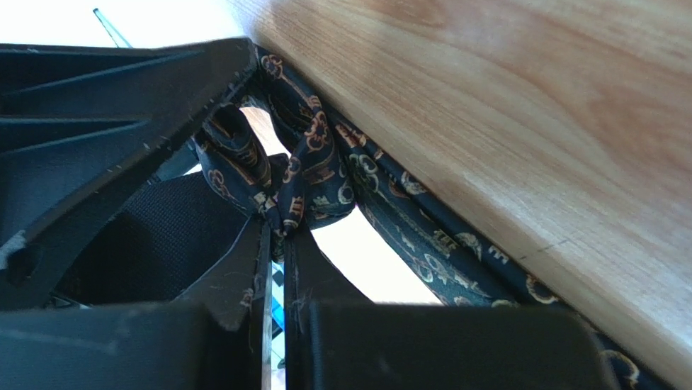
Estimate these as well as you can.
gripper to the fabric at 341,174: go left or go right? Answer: Right.
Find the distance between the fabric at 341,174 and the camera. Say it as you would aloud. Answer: Fourteen centimetres.
